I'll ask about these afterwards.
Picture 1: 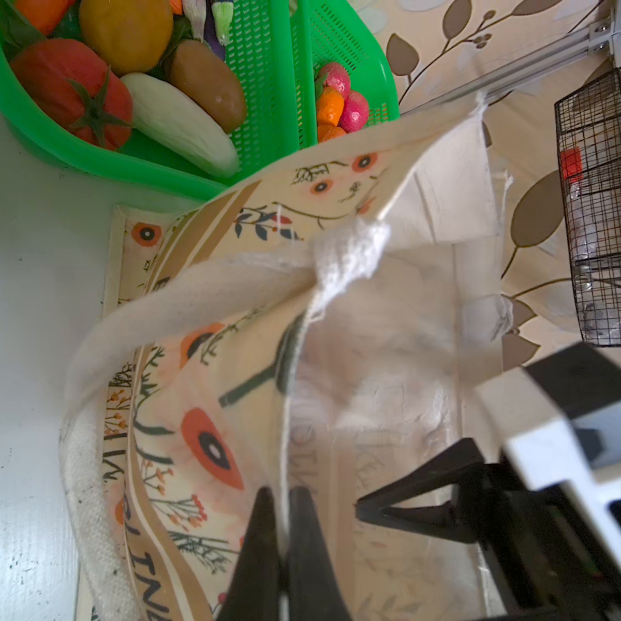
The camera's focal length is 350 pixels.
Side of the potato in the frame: left.
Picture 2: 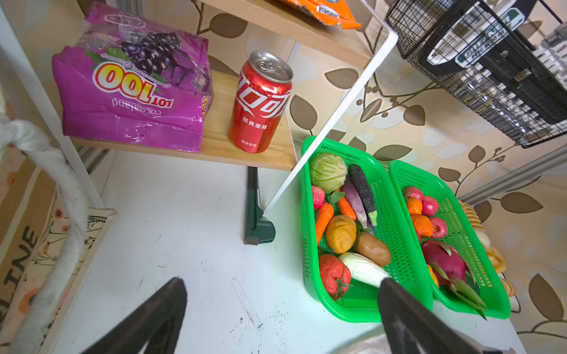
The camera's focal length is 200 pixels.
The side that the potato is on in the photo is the right.
